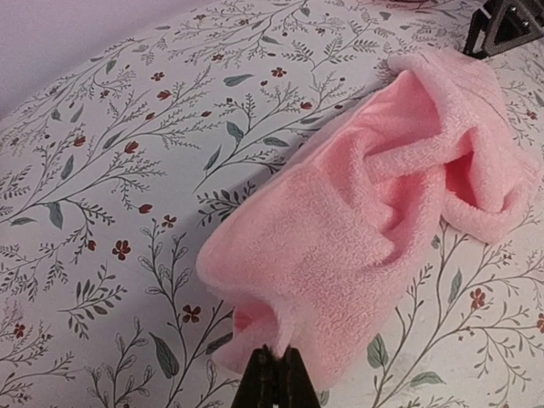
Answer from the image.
[request] From where this photo was taken, how far away is point column 17, row 69? In centimeters, please. Answer in JSON.
[reply] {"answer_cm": 32.0}
[request] What is the distance between the camera and point column 172, row 111? In centimeters, please. Answer in JSON.
[reply] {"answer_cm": 29.6}
[request] distance camera point column 119, row 349
In centimeters, please. Answer in JSON.
[reply] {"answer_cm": 18.9}
[request] What's the straight distance from point column 386, row 167 over to point column 171, row 337? In centimeters, please. Answer in JSON.
[reply] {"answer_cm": 18.9}
[request] How far does the camera sit from point column 386, row 167? In centimeters, please. Answer in JSON.
[reply] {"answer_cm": 20.5}
